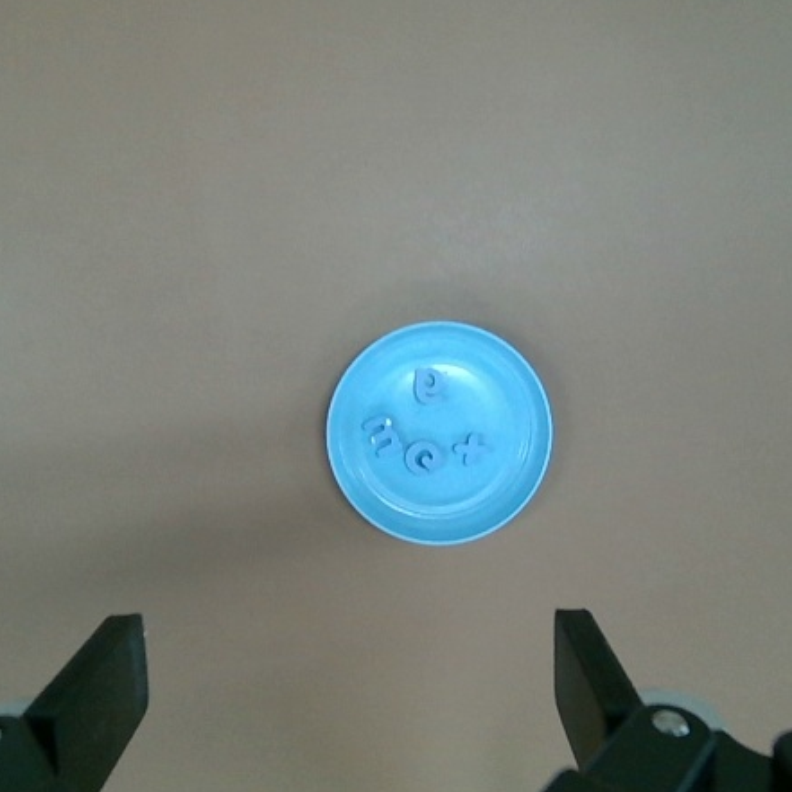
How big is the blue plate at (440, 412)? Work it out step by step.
True size ~ 19.7 cm
Edges: (327, 433), (552, 433)
Size in pixels = 552 - 327 = 225 px
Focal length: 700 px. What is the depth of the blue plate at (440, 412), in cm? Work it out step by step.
Depth = focal length * true size / size in pixels = 700 * 19.7 / 225 = 61.3 cm
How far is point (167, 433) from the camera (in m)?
0.627
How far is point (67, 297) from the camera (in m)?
0.614
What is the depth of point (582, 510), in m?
0.641
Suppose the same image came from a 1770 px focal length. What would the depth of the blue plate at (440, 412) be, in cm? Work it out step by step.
Depth = focal length * true size / size in pixels = 1770 * 19.7 / 225 = 155.0 cm
